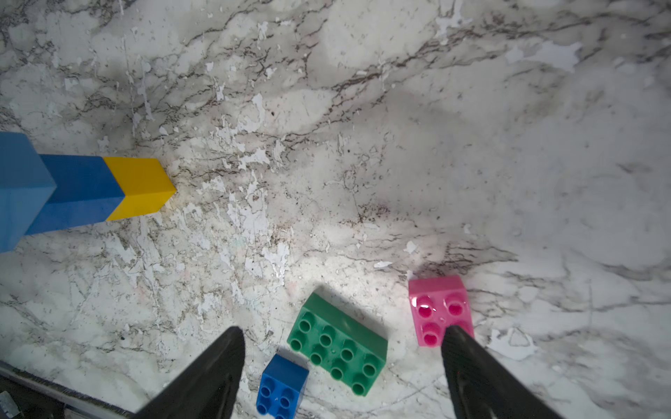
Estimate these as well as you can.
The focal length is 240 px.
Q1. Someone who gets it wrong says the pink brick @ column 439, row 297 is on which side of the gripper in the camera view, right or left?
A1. Left

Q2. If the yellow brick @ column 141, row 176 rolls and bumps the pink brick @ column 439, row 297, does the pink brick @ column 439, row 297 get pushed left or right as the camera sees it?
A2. Right

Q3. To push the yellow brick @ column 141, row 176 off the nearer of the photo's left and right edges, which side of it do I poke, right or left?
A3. Right

